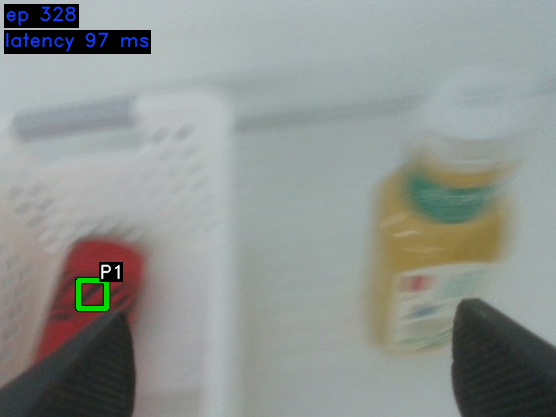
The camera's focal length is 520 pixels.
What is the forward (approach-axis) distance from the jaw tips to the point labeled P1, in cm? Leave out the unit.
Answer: 21.3
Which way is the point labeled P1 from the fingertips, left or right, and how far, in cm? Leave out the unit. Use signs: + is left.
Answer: +12.9
